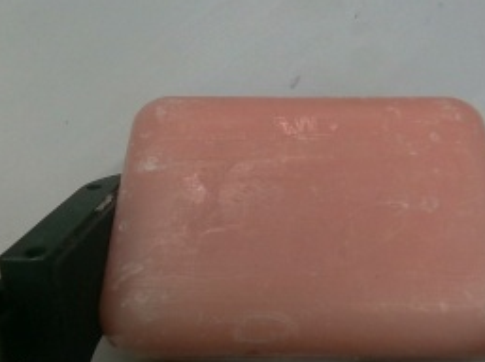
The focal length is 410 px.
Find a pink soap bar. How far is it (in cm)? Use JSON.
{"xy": [316, 242], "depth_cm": 6.9}
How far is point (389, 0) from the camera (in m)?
0.144
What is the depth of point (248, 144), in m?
0.077
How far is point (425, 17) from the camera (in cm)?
14.0
